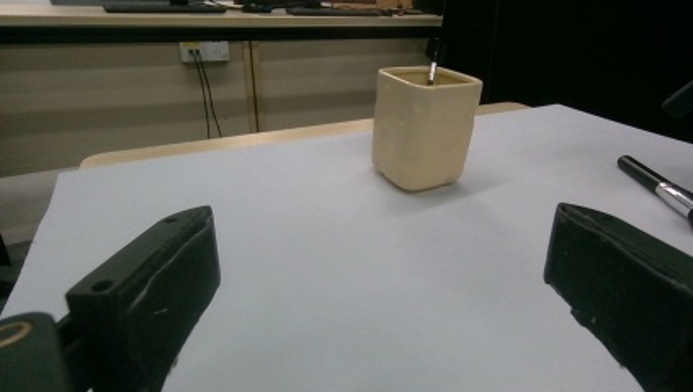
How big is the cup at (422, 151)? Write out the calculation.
True size ≈ 10.2 cm
Endpoints: (419, 189), (429, 85)
Size in the image = √((429 - 419)² + (189 - 85)²) = 104 px
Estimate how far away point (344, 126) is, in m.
0.58
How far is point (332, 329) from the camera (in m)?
0.21
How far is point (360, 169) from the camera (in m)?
0.40
